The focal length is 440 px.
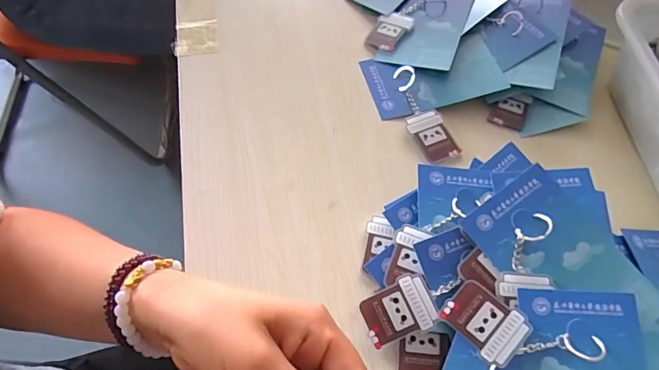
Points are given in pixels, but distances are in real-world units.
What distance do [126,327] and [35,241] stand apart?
0.354ft

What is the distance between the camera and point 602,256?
31.8 centimetres

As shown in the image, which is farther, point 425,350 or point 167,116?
point 167,116

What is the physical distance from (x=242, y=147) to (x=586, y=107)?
0.350 m

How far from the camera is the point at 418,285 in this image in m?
0.317

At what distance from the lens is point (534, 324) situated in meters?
0.300

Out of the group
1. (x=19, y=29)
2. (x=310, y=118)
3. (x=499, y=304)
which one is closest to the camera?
(x=499, y=304)

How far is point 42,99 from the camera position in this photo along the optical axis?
4.275ft

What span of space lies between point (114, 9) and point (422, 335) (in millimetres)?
767

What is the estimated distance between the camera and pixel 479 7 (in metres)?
0.480

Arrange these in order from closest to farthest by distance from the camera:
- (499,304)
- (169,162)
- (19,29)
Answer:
1. (499,304)
2. (19,29)
3. (169,162)

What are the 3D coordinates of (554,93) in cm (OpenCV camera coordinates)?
(22.8, -9.3, 44.4)

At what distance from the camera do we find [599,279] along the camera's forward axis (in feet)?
1.021

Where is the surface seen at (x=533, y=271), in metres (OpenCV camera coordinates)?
(0.147, 0.063, 0.316)

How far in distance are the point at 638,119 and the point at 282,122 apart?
1.132 feet

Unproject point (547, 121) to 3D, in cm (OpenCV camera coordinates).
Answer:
(22.2, -6.5, 44.4)

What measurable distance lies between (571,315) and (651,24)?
34.7cm

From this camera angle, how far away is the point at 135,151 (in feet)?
3.941

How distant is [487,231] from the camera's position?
1.078ft

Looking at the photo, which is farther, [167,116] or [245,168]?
[167,116]

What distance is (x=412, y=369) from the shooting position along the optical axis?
306 millimetres

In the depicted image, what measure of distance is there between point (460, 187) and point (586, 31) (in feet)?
0.900

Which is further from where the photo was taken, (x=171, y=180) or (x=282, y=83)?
(x=171, y=180)
